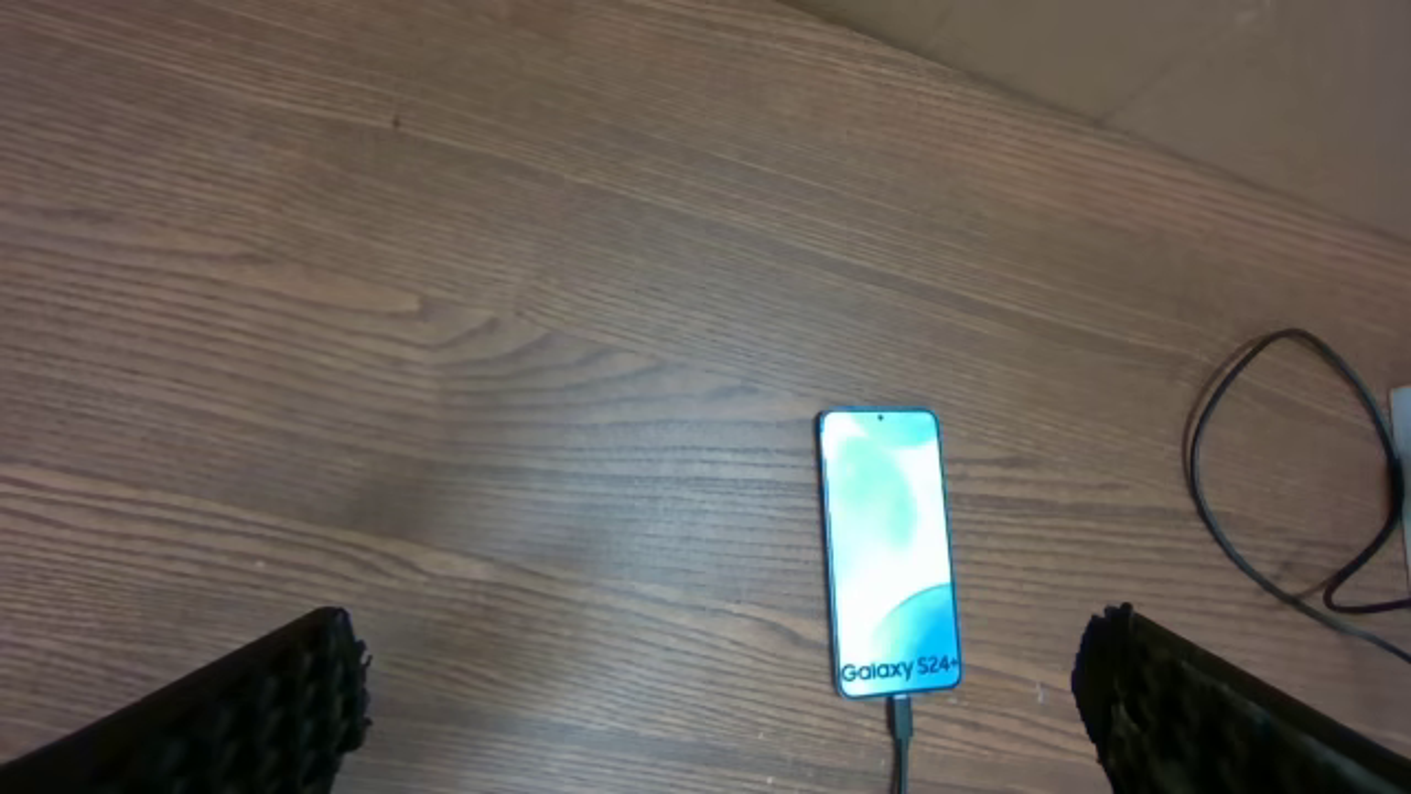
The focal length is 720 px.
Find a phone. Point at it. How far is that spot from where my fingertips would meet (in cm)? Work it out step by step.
Where the fingertips would meet: at (699, 651), depth ≈ 9.5 cm
Phone: at (878, 442), depth ≈ 41.3 cm
Ahead = object depth - fingertip depth = 41.3 - 9.5 = 31.8 cm
Right of the fingertips ≈ 10.0 cm
Down from the fingertips ≈ -0.8 cm
Distance = √(ahead² + right² + down²) = √(31.8² + 10.0² + (-0.8)²) = 33.3 cm
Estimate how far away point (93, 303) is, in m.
0.336
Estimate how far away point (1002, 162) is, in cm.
48.5
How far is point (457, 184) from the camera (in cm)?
38.9
